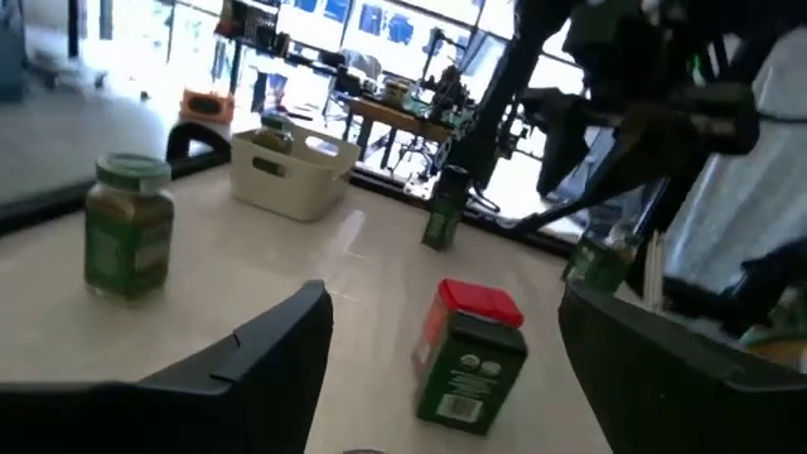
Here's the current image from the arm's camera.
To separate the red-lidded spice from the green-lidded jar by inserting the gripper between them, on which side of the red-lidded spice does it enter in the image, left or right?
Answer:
left
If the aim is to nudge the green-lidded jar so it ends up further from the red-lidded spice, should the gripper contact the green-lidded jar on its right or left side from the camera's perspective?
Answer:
right
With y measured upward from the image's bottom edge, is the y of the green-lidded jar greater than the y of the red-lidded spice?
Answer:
yes
